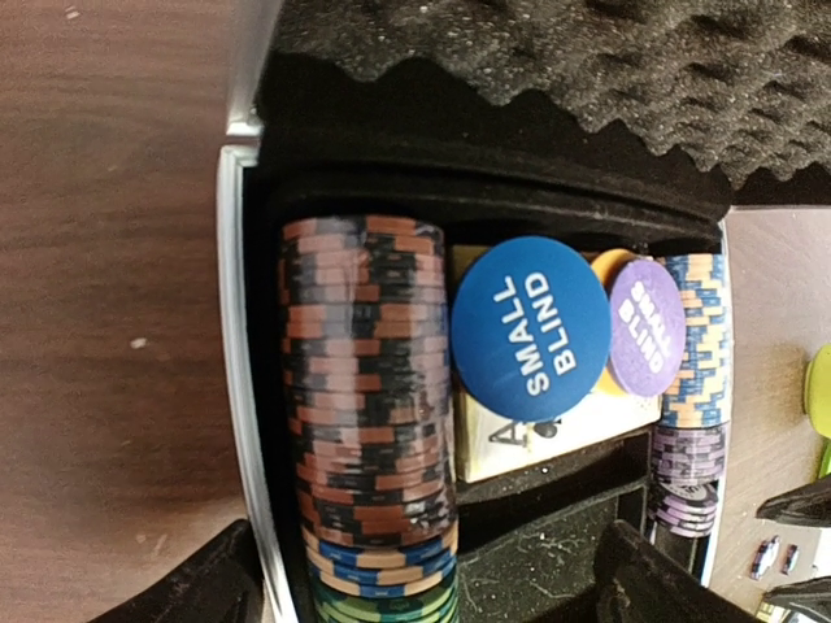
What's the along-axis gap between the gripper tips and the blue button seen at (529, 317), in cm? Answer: 3.7 centimeters
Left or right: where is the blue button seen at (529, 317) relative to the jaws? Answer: Right
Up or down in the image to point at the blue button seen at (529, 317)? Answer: Up
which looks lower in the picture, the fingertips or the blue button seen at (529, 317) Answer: The fingertips
